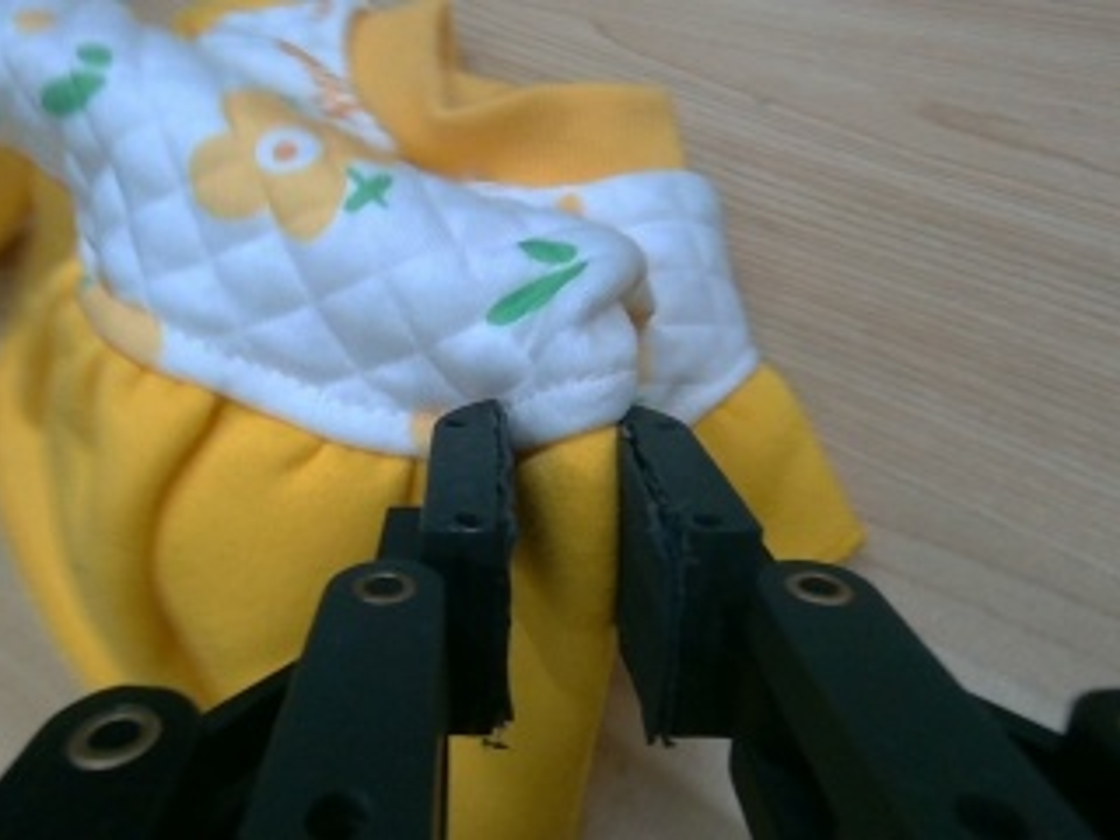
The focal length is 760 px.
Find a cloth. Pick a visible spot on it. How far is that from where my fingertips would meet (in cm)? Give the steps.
Where the fingertips would meet: pixel (548, 463), depth ≈ 11.2 cm
Cloth: pixel (358, 236), depth ≈ 9.9 cm
Forward = object depth - fingertip depth = 9.9 - 11.2 = -1.3 cm
Right of the fingertips ≈ -2.6 cm
Down from the fingertips ≈ -3.0 cm
Straight-line distance = sqrt(forward^2 + right^2 + down^2) = sqrt((-1.3)^2 + (-2.6)^2 + (-3.0)^2) = 4.2 cm
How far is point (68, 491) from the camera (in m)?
0.126
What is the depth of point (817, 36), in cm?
20.6
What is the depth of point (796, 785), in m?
0.064
